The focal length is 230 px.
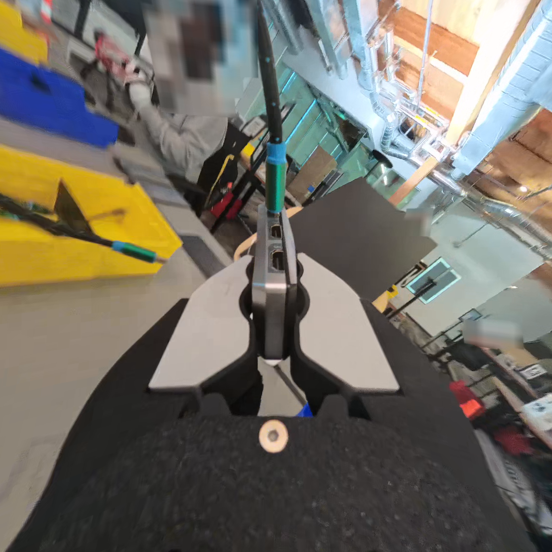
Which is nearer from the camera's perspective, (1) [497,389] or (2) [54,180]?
(2) [54,180]

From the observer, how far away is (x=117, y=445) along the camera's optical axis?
5.1 cm

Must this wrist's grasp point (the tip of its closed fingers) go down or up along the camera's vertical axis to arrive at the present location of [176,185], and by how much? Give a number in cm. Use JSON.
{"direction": "up", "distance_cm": 44.4}

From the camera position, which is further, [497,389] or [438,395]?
[497,389]

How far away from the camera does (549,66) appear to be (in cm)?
161.7

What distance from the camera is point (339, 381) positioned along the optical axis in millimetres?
64

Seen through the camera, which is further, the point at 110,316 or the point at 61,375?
the point at 110,316

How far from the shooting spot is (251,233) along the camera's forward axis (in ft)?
10.052

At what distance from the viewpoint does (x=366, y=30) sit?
326.3 cm

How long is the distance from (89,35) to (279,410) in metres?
4.607

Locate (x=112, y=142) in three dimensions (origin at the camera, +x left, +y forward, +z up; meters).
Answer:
(0.585, 0.827, 0.477)

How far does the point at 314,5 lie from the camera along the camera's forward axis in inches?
133.46

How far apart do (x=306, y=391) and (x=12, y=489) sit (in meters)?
0.350

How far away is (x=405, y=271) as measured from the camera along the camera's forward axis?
554mm

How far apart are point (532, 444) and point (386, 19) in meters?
6.440

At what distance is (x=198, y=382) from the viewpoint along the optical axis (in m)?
0.063

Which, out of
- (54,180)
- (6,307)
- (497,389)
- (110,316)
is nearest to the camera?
(6,307)

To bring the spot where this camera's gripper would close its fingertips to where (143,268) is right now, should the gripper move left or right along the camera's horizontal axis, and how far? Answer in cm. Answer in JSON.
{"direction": "left", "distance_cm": 28.7}

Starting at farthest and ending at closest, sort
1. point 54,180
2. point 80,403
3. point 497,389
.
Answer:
point 497,389 → point 54,180 → point 80,403

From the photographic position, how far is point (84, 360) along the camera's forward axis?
0.336 meters

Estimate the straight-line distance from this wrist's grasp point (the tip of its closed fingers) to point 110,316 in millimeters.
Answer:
398

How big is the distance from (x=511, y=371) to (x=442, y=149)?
12.194 ft

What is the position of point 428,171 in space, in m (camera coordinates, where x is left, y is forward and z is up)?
(-2.803, 4.255, 1.915)

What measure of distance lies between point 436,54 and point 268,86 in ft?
15.726

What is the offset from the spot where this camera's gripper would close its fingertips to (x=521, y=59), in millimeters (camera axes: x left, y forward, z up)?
(-1853, 1601, 1619)

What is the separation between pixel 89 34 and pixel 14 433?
4.512 m

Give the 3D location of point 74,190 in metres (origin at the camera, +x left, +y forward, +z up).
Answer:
(0.417, 0.479, 0.178)
